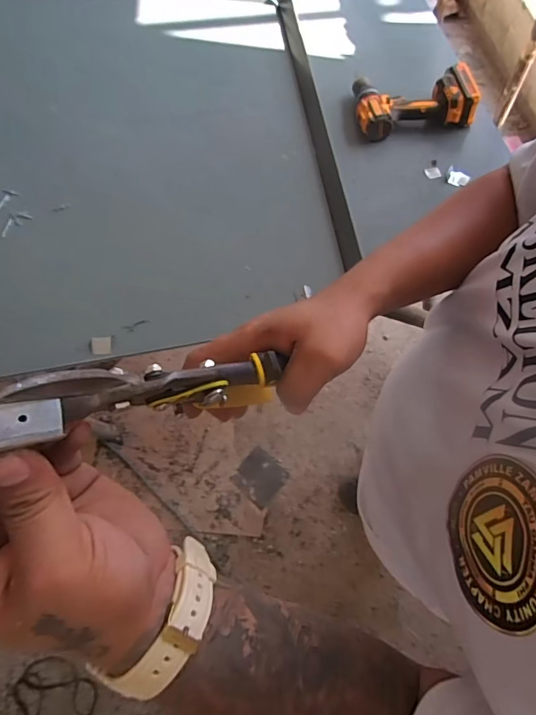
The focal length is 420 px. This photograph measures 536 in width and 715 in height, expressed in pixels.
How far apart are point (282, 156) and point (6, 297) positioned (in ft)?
1.820

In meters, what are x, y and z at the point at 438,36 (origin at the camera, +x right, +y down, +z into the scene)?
(0.431, -0.807, 0.907)

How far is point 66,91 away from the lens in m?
0.920

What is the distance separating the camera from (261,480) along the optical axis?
1.443 m

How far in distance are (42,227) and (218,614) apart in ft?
2.496

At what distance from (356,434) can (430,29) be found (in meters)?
1.194

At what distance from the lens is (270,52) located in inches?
35.99

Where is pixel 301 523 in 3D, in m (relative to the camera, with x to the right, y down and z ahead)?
(0.123, 0.492, 1.385)

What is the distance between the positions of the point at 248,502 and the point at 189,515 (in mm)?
181

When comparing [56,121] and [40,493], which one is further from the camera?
[56,121]

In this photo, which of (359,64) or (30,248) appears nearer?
(30,248)

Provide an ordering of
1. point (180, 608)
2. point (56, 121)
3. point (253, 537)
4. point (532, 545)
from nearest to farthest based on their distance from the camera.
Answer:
point (532, 545) → point (180, 608) → point (56, 121) → point (253, 537)

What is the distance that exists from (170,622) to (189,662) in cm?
2.3

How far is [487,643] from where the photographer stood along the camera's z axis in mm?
219

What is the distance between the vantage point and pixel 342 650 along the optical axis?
31.4cm

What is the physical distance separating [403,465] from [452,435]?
8.8 centimetres

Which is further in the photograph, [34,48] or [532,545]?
[34,48]

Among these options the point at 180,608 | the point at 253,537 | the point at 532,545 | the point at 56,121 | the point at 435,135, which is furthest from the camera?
the point at 253,537

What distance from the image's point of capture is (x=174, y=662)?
252 mm

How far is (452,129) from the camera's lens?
0.766m

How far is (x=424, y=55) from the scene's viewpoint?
3.040ft

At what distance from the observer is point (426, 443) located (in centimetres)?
32.1

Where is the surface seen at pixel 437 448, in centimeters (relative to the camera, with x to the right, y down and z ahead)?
(12.4, 6.2, 30.1)
